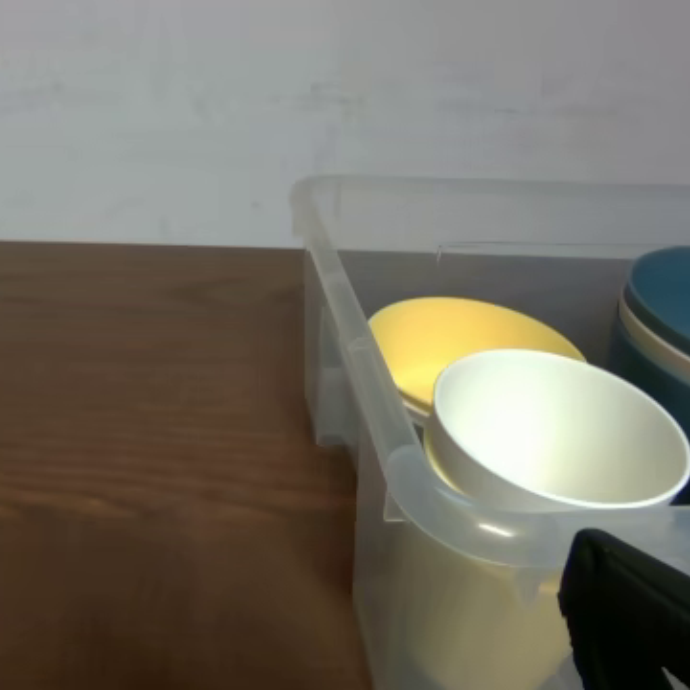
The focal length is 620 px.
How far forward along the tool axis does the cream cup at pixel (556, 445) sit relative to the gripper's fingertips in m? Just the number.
0.106
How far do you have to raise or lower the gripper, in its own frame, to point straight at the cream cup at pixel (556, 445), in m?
down by 0.052
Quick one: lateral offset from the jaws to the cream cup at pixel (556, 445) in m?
right by 0.105
